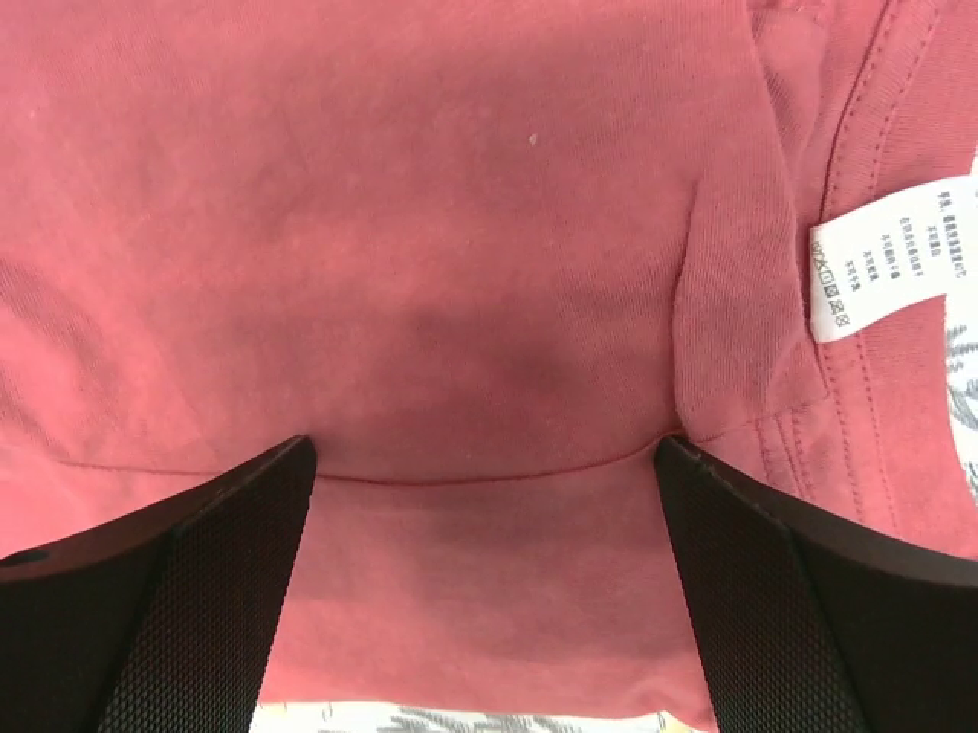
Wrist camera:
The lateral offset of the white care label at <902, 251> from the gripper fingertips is 8.8 centimetres to the right.
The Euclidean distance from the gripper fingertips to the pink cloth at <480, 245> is 5.1 centimetres.
